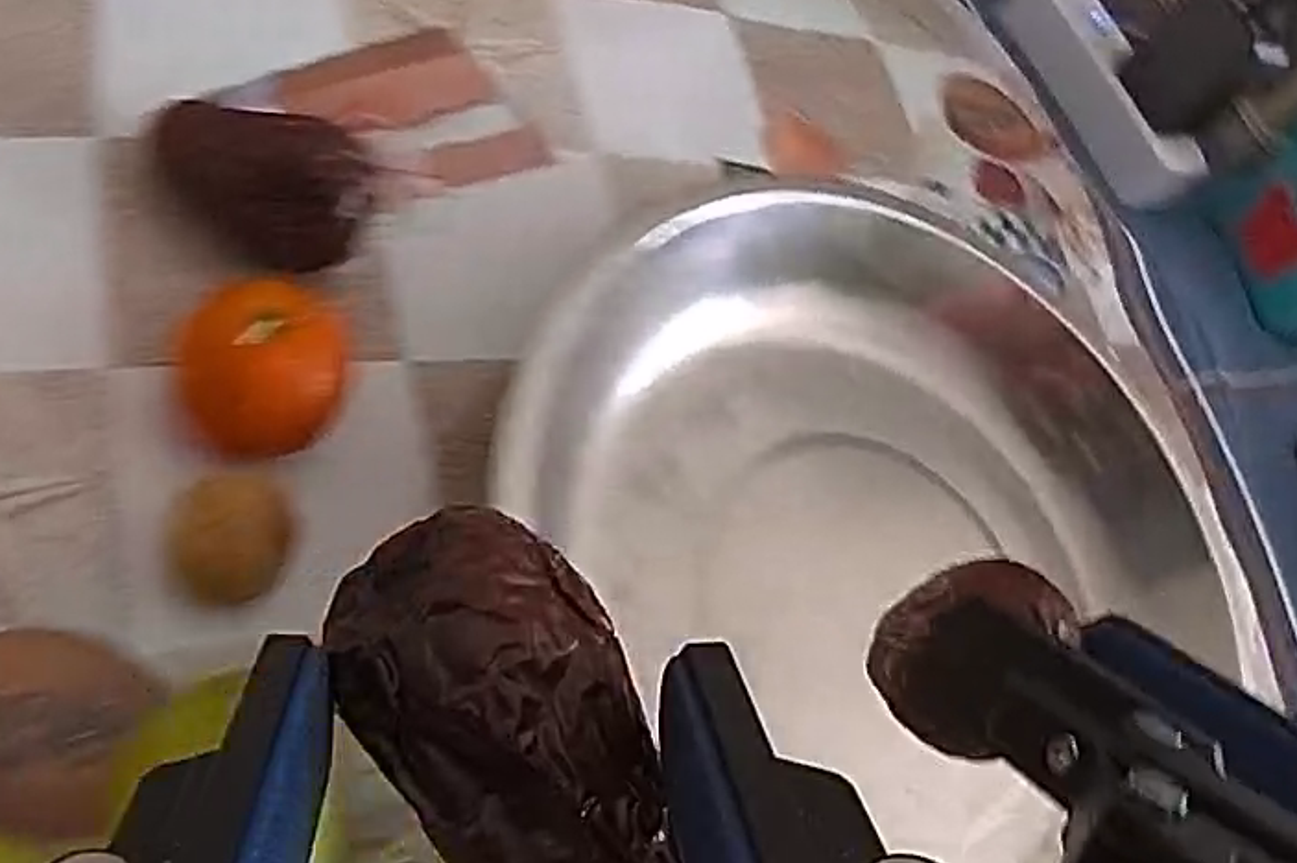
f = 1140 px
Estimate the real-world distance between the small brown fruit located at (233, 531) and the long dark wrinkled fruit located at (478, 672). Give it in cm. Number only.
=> 9.9
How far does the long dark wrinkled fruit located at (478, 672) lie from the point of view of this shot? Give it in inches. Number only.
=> 4.4
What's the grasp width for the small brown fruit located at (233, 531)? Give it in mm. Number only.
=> 23
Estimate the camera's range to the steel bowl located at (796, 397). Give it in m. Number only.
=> 0.290
